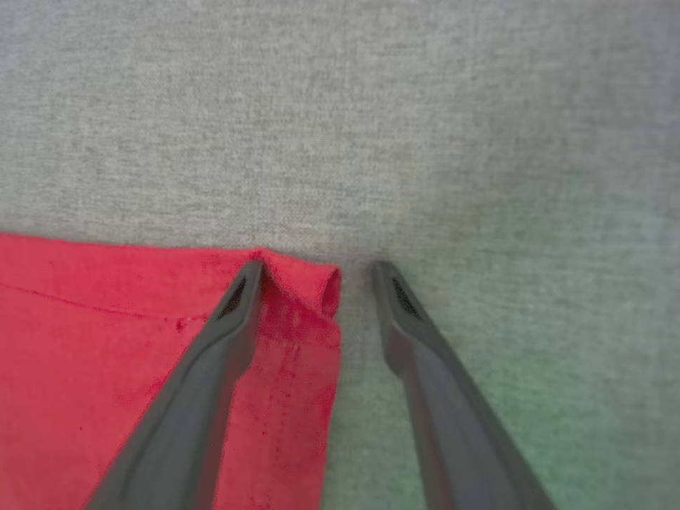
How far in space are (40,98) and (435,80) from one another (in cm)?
12.6

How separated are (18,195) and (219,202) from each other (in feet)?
0.250

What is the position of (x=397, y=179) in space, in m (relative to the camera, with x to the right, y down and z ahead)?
(0.014, -0.019, 0.088)

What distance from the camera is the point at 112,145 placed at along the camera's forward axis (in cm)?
10.0

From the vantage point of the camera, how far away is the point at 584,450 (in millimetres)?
84

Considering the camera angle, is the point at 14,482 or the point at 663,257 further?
the point at 14,482

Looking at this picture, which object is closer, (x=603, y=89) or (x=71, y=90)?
(x=603, y=89)

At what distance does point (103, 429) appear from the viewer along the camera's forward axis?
0.103 metres

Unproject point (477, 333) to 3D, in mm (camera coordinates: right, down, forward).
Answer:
(33, 19, 86)

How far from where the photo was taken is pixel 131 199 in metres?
0.099

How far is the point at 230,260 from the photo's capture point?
0.093m

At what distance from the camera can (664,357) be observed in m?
0.081

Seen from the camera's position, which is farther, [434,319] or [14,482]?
[14,482]

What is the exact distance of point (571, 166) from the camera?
3.25 inches

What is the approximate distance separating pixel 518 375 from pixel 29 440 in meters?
0.155

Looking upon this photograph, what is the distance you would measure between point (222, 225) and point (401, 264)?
0.162 feet

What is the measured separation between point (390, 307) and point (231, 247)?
1.81 inches

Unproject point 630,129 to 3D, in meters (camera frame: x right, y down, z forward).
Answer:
(0.066, -0.029, 0.081)

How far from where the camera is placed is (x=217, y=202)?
0.310 feet

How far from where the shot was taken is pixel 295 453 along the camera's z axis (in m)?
0.094

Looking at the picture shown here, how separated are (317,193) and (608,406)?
8.6 cm
